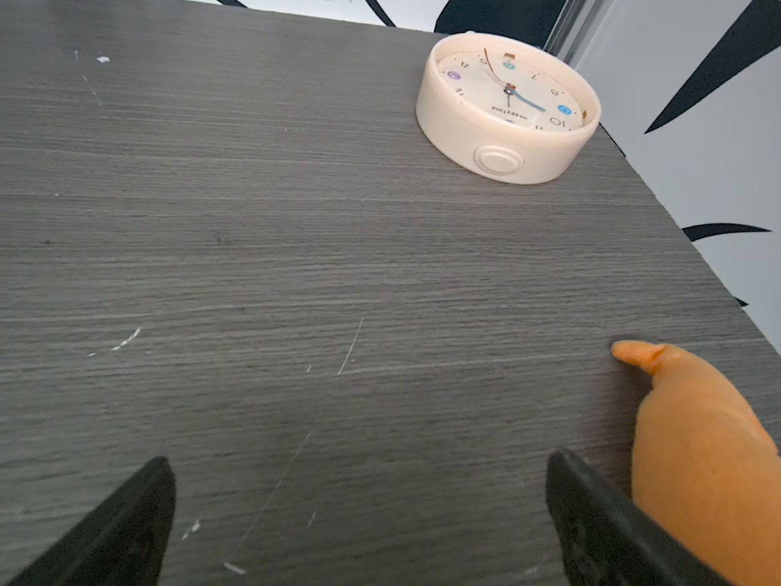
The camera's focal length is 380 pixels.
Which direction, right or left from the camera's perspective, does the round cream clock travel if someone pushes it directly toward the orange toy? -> Right.
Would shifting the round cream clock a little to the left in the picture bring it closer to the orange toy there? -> No.
